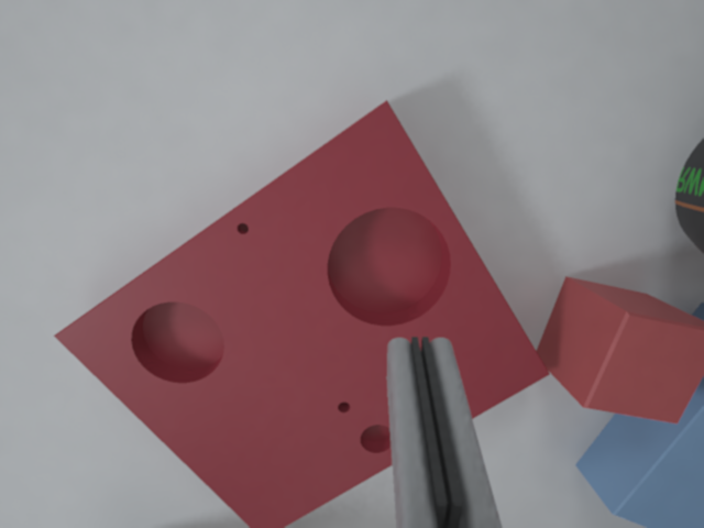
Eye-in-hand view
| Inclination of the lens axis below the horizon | 73 deg |
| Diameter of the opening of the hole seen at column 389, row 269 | 5 centimeters |
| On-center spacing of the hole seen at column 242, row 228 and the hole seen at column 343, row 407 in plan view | 9 centimeters |
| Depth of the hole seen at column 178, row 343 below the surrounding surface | 1 centimeter |
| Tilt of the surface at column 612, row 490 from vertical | 0 deg |
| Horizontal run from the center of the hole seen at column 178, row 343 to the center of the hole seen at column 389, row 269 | 9 centimeters |
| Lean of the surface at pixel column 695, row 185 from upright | 17 deg |
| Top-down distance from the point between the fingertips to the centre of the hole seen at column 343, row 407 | 7 centimeters |
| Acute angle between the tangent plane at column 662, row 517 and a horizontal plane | 0 deg |
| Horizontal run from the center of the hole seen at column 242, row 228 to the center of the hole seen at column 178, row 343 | 6 centimeters |
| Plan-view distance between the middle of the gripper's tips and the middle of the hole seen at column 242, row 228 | 5 centimeters |
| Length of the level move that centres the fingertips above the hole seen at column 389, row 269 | 1 centimeter |
